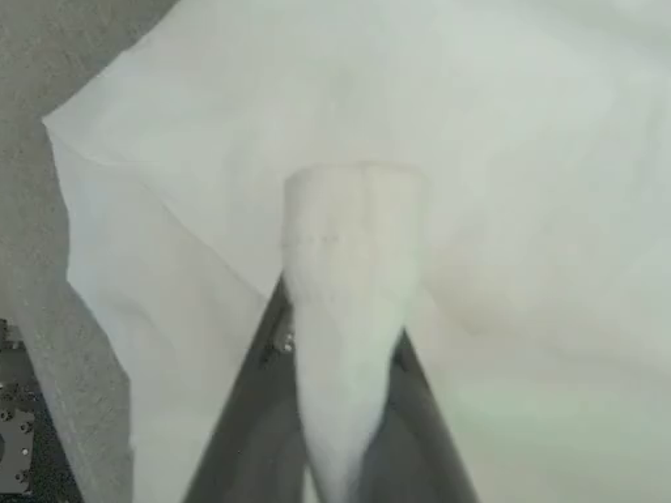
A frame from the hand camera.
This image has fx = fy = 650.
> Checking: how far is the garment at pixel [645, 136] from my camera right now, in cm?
13.8 cm
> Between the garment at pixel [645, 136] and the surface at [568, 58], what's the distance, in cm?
2.4 cm
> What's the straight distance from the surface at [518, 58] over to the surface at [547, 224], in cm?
3.9 cm
